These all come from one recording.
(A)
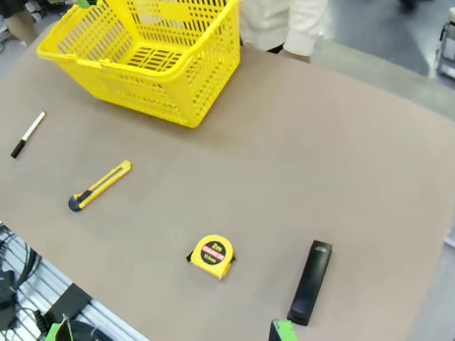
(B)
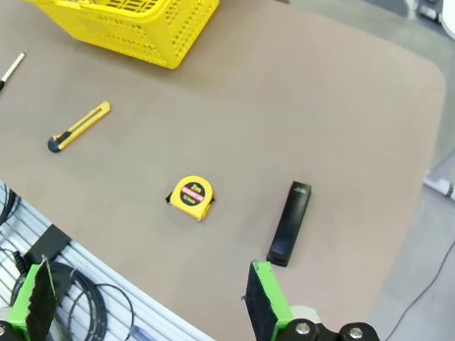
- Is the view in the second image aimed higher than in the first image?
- No
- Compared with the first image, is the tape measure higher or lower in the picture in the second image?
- Higher
